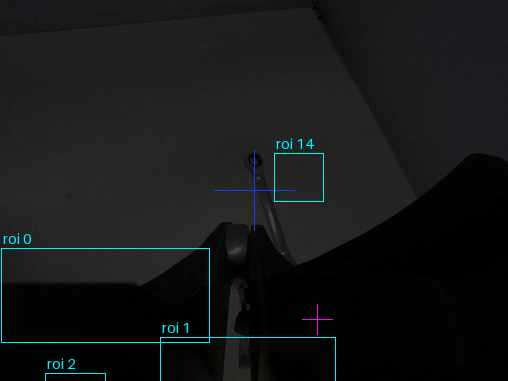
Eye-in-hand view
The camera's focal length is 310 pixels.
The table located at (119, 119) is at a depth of 47.2 cm.
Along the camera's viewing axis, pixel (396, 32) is 63.3 cm out.
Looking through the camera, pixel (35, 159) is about 41.2 cm away.
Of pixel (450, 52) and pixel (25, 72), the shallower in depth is pixel (25, 72).
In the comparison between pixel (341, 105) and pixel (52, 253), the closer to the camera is pixel (52, 253).
